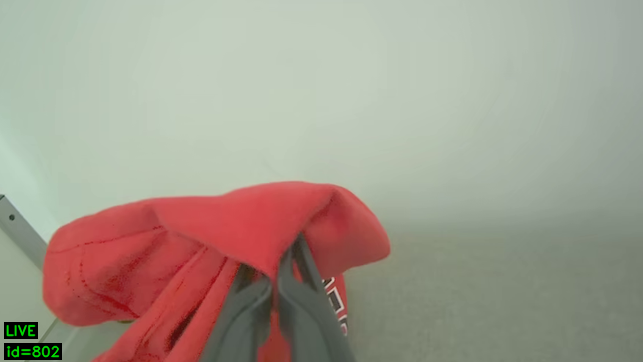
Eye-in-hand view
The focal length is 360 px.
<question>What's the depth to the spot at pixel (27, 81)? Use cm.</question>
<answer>56.2</answer>
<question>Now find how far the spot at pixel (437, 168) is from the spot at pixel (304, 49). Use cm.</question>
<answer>25.0</answer>
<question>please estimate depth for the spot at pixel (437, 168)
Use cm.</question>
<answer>54.5</answer>
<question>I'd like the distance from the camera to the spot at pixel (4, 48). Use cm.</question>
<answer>53.4</answer>
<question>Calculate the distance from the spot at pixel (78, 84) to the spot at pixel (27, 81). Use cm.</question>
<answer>10.6</answer>
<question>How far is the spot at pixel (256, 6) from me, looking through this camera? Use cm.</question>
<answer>46.8</answer>
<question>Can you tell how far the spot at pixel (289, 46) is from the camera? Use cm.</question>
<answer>48.9</answer>
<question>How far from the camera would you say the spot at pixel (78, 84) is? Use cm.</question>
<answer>55.4</answer>
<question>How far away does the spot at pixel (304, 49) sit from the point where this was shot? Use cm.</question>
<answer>48.8</answer>
